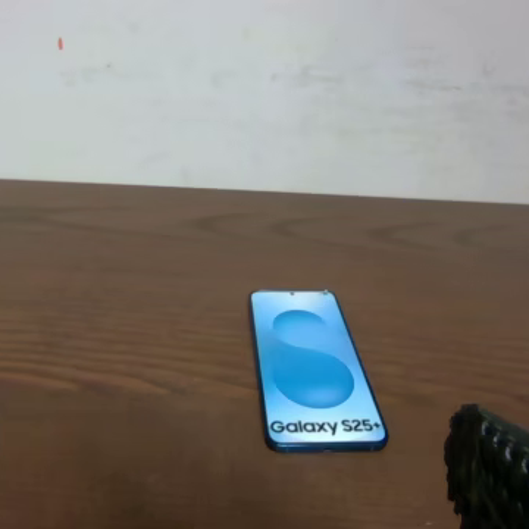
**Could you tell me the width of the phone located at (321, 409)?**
7.3 cm

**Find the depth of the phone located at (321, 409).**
30.2 cm

